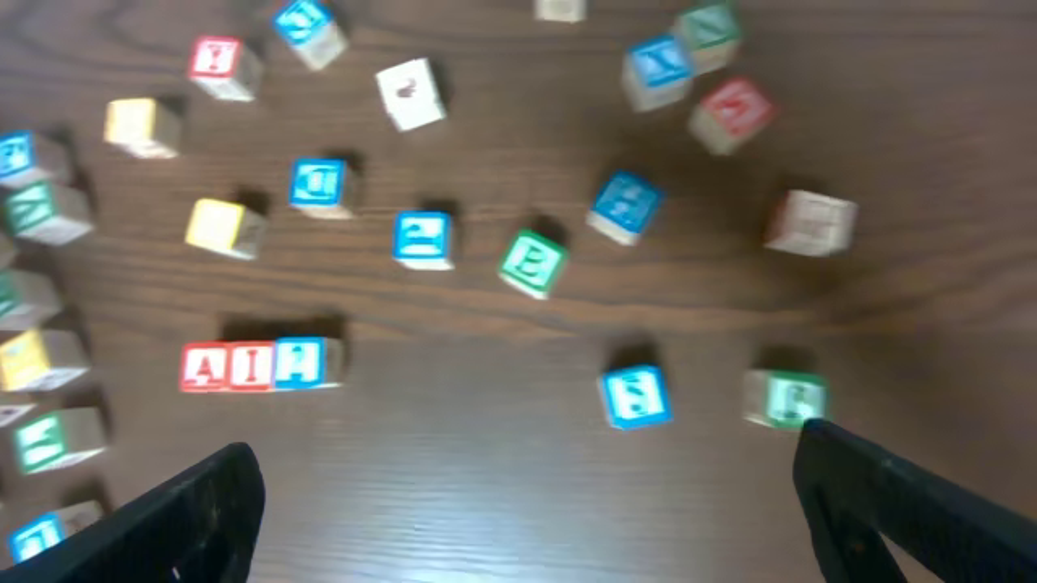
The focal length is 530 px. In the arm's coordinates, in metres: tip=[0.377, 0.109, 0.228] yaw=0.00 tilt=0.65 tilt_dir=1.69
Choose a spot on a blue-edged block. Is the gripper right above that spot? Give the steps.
Blue-edged block: pixel (635, 397)
Spot straight below the gripper: (550, 428)
Error right in the picture ≈ 0.048 m
Error up in the picture ≈ 0.018 m
Picture right, in the arm's axes = (cos(yaw), sin(yaw)) = (cos(0.00), sin(0.00)) = (1.000, 0.000)
Picture up, in the arm's axes = (-sin(yaw), cos(yaw)) = (0.000, 1.000)
Move = error right × picture right + error up × picture up = 0.048 × (1.000, 0.000) + 0.018 × (0.000, 1.000) = (0.048, 0.018) m
New position = tip + move = (0.377, 0.109) + (0.048, 0.018) = (0.425, 0.127) m
Distance to move = √(0.048² + 0.018²) = 0.051 m
Lined up (within 0.02 m)? 0.051 ≥ 0.02, so no
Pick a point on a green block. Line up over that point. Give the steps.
Green block: pixel (535, 258)
Spot straight below the gripper: (550, 428)
Error right in the picture ≈ -0.007 m
Error up in the picture ≈ 0.099 m
Picture right, in the arm's axes = (cos(yaw), sin(yaw)) = (cos(0.00), sin(0.00)) = (1.000, 0.000)
Picture up, in the arm's axes = (-sin(yaw), cos(yaw)) = (0.000, 1.000)
Move = error right × picture right + error up × picture up = -0.007 × (1.000, 0.000) + 0.099 × (0.000, 1.000) = (-0.007, 0.099) m
New position = tip + move = (0.377, 0.109) + (-0.007, 0.099) = (0.370, 0.208) m
Distance to move = √((-0.007)² + 0.099²) = 0.099 m
Lined up to begin with (within 0.02 m)? 0.099 ≥ 0.02, so no
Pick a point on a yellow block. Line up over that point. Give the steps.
Yellow block: pixel (217, 216)
Spot straight below the gripper: (550, 428)
Error right in the picture ≈ -0.209 m
Error up in the picture ≈ 0.131 m
Picture right, in the arm's axes = (cos(yaw), sin(yaw)) = (cos(0.00), sin(0.00)) = (1.000, 0.000)
Picture up, in the arm's axes = (-sin(yaw), cos(yaw)) = (0.000, 1.000)
Move = error right × picture right + error up × picture up = -0.209 × (1.000, 0.000) + 0.131 × (0.000, 1.000) = (-0.209, 0.131) m
New position = tip + move = (0.377, 0.109) + (-0.209, 0.131) = (0.168, 0.240) m
Distance to move = √((-0.209)² + 0.131²) = 0.247 m
Lined up to begin with (within 0.02 m)? 0.247 ≥ 0.02, so no
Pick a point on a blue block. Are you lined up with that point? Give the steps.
Blue block: pixel (665, 70)
Spot straight below the gripper: (550, 428)
Error right in the picture ≈ 0.074 m
Error up in the picture ≈ 0.216 m
Picture right, in the arm's axes = (cos(yaw), sin(yaw)) = (cos(0.00), sin(0.00)) = (1.000, 0.000)
Picture up, in the arm's axes = (-sin(yaw), cos(yaw)) = (0.000, 1.000)
Move = error right × picture right + error up × picture up = 0.074 × (1.000, 0.000) + 0.216 × (0.000, 1.000) = (0.074, 0.216) m
New position = tip + move = (0.377, 0.109) + (0.074, 0.216) = (0.451, 0.325) m
Distance to move = √(0.074² + 0.216²) = 0.228 m
Lined up (within 0.02 m)? 0.228 ≥ 0.02, so no
